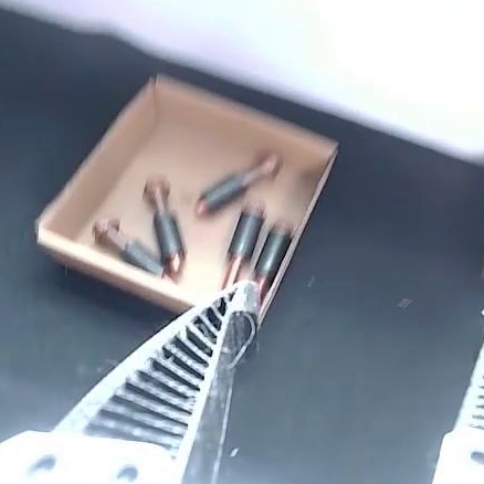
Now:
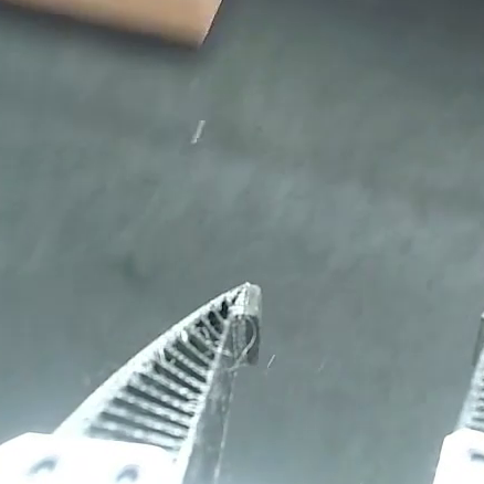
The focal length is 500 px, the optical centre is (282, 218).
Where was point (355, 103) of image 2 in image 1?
[383, 421]
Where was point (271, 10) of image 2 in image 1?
[317, 309]
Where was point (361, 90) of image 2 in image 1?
[390, 407]
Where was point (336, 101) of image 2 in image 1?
[366, 417]
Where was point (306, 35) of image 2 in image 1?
[346, 340]
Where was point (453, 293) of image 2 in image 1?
out of view
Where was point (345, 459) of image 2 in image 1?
out of view
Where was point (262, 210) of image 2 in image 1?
out of view
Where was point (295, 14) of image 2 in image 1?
[338, 315]
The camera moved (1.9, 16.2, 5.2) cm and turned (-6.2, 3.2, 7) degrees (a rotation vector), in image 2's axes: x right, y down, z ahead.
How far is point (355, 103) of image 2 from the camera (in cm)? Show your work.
Same point in image 1: (383, 421)
Lens distortion: small
With the camera's turn undone = (383, 421) rotated by (6.2, -3.2, -7) degrees = (371, 347)
Disparity in y = 347 − 103 = 244 px
Pixels from centre = 347 − 218 = 129 px
Depth = (focal length × move down − pixels from centre × move ahead) / disparity = (500 × 16.2 − 129 × 5.2) / 244 = (8100 − 670.8) / 244 = 7429.2 / 244 = 30.4 cm
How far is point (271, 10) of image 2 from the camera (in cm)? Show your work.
Same point in image 1: (317, 309)
Lens distortion: small
With the camera's turn undone = (317, 309) rotated by (6.2, -3.2, -7) degrees = (296, 251)
Disparity in y = 251 − 10 = 241 px
Pixels from centre = 251 − 218 = 33 px
Depth = (focal length × move down − pixels from centre × move ahead) / disparity = (500 × 16.2 − 33 × 5.2) / 241 = (8100 − 171.6) / 241 = 7928.4 / 241 = 32.9 cm
